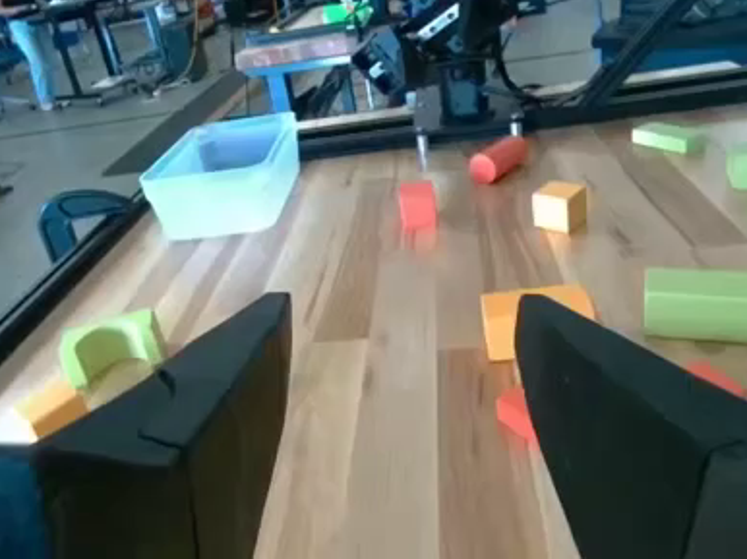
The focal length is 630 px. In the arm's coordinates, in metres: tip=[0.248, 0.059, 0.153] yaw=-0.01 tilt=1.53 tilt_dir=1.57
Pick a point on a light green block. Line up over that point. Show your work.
Light green block: pixel (705, 304)
Going straight down, the gripper lands: below the image
Error right in the image: about 0.154 m
Error up in the image: about 0.201 m
Image right, in the arm's axes = (cos(yaw), sin(yaw)) = (cos(-0.01), sin(-0.01)) = (1.000, -0.010)
Image up, in the arm's axes = (-sin(yaw), cos(yaw)) = (0.010, 1.000)
Move = error right * image right + error up * image up = 0.154 * (1.000, -0.010) + 0.201 * (0.010, 1.000) = (0.156, 0.199) m
Goal = tip + move = (0.248, 0.059) + (0.156, 0.199) = (0.404, 0.258) m
Distance to move = sqrt(0.156^2 + 0.199^2) = 0.253 m
Already lined up (within 0.02 m)? 0.253 >= 0.02, so no
